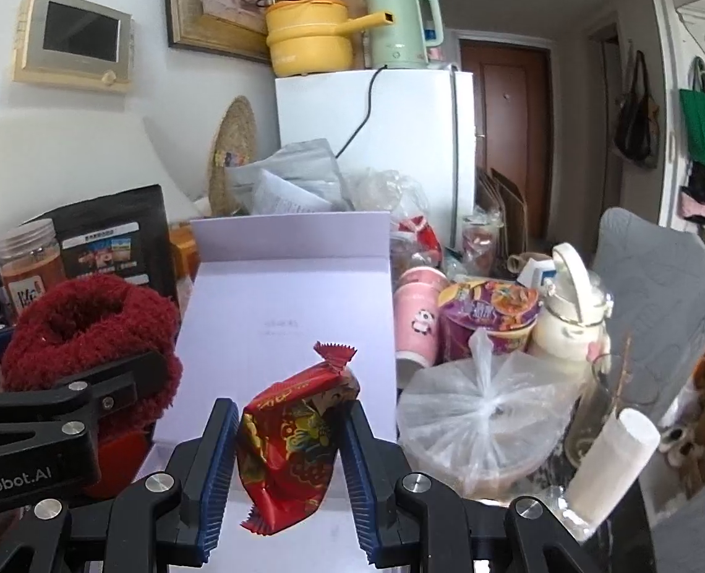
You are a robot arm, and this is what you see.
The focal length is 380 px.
Where in the image can you see a knotted plastic bag? Write missing for anything that's not in the picture. -> (476, 413)
Give me the range from the camera to the white fridge. Reply in plain English. Write missing for anything that's not in the picture. -> Approximately 882 mm.
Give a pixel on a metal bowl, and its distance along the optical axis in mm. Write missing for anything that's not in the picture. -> missing
How far into the scene is the pink cup at pixel (417, 314), counting from the camera? Reply in plain English. Write missing for anything that's not in the picture. -> 493 mm.
